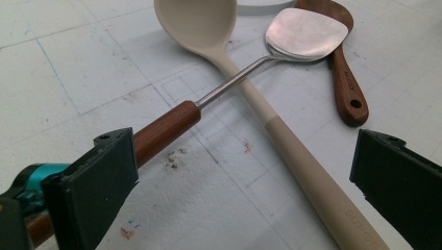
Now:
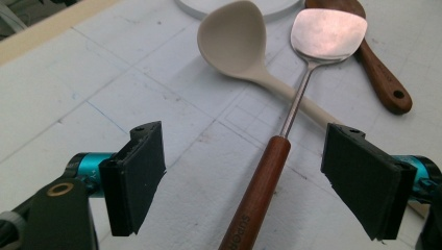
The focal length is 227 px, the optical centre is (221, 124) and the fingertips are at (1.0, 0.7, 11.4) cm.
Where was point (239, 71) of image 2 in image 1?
[196, 46]
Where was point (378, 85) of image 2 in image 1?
[338, 91]
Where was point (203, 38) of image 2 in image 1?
[164, 5]
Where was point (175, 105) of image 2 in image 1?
[119, 63]
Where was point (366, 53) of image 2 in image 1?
[337, 59]
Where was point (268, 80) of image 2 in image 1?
[222, 60]
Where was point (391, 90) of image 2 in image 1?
[349, 98]
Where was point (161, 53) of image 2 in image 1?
[132, 17]
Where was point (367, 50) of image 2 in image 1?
[339, 56]
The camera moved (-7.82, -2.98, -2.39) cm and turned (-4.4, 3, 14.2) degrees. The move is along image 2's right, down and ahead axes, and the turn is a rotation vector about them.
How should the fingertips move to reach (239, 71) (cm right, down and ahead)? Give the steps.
Same point in image 1: (196, 46)
Lens distortion: small
Without the rotation = (196, 46) rotated by (4.4, -3, -14.2) degrees = (162, 36)
Parallax in x = 162 - 239 = -77 px
Pixels from centre = 162 - 221 = -59 px
Depth = (focal length * move right - pixels from centre * move ahead) / parallax = (227 * (-7.82) - (-59) * (-2.39)) / (-77) = (-1775.14 - 141.01) / (-77) = -1916.15 / (-77) = 24.9 cm
Right of the camera = (x - centre x) * depth / focal length = (239 - 221) * 24.9 / 227 = 2.0 cm
Down from the camera = (y - centre y) * depth / focal length = (71 - 124) * 24.9 / 227 = -5.8 cm
From the fingertips = (right, down, depth) - fingertips = (2.0, -5.8, 24.9) - (1.0, 0.7, 11.4) = (1.0, -6.5, 13.5) cm
Would closing now pinch that exact spot? no
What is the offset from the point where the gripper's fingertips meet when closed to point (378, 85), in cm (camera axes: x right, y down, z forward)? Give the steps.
Same point in image 1: (338, 91)
Lens distortion: small
Without the rotation = (338, 91) rotated by (4.4, -3, -14.2) degrees = (312, 48)
Parallax in x = 312 - 378 = -66 px
Pixels from centre = 312 - 221 = 91 px
Depth = (focal length * move right - pixels from centre * move ahead) / parallax = (227 * (-7.82) - 91 * (-2.39)) / (-66) = (-1775.14 - (-217.49)) / (-66) = -1557.65 / (-66) = 23.6 cm
Right of the camera ≈ 16.6 cm
Down from the camera ≈ -4.1 cm
From the fingertips = (right, down, depth) - fingertips = (16.6, -4.1, 23.6) - (1.0, 0.7, 11.4) = (15.6, -4.8, 12.2) cm
Would closing now pinch that exact spot? no
